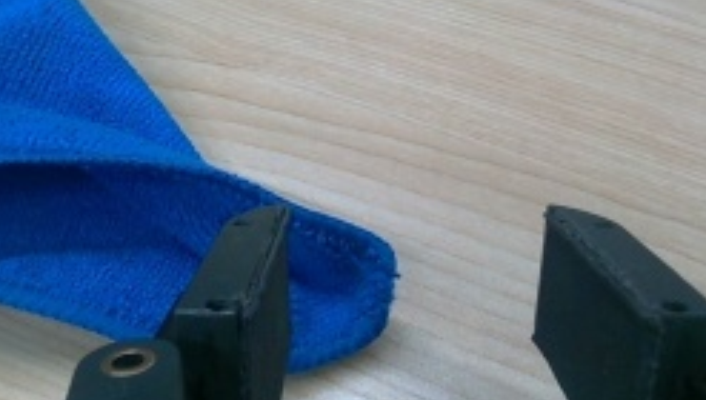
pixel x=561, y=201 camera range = 161 millimeters
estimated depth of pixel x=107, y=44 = 187 millimeters
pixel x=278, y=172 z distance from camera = 173 millimeters
